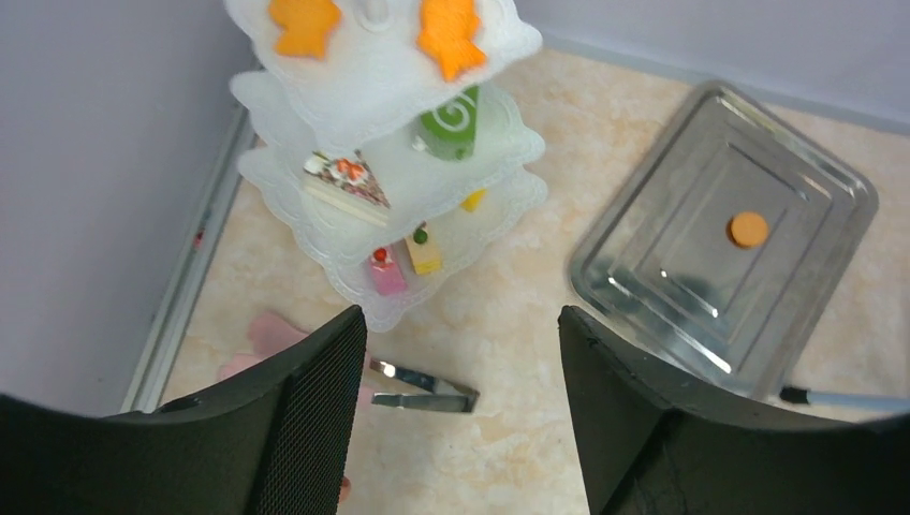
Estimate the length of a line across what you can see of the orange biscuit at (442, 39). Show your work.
Real size ≈ 3.2 cm
Opposite edges: (418, 43), (473, 35)
Size in pixels = √((473 − 418)² + (43 − 35)²) = 56 px
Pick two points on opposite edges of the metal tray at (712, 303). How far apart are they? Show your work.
Real size ≈ 26.5 cm
Opposite edges: (629, 179), (822, 309)
Size in pixels = √((822 − 629)² + (309 − 179)²) = 233 px
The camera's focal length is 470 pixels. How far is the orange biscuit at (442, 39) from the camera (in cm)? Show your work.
Depth = focal length × real size ÷ size in pixels = 470 × 3.2 ÷ 56 = 26.9 cm
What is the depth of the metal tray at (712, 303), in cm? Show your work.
Depth = focal length × real size ÷ size in pixels = 470 × 26.5 ÷ 233 = 53.5 cm
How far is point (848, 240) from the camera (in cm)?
54.7
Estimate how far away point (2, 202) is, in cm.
31.2
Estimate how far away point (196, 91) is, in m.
0.487
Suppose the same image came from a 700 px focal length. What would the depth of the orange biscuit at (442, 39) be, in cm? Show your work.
Depth = focal length × real size ÷ size in pixels = 700 × 3.2 ÷ 56 = 40.0 cm
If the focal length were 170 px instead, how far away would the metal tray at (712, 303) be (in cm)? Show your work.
Depth = focal length × real size ÷ size in pixels = 170 × 26.5 ÷ 233 = 19.3 cm
